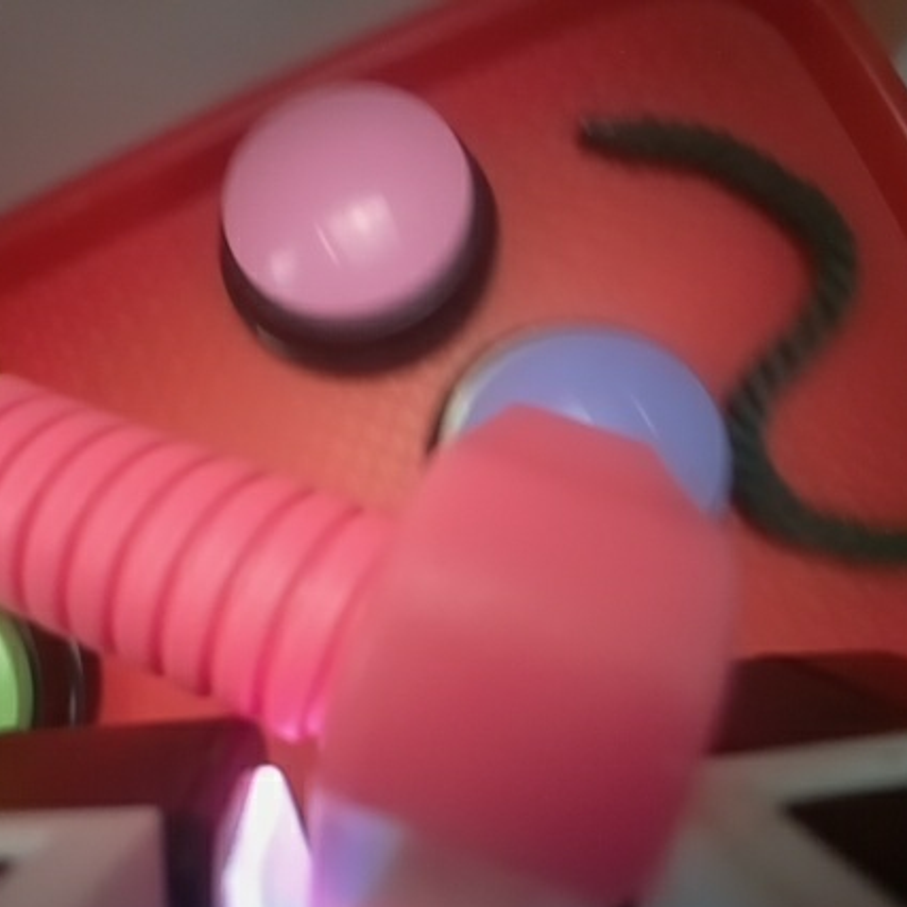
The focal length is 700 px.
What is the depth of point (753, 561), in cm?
20.6
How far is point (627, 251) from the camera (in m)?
0.22
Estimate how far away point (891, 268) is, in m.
0.21
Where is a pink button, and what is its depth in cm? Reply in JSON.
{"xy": [349, 190], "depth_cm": 19.0}
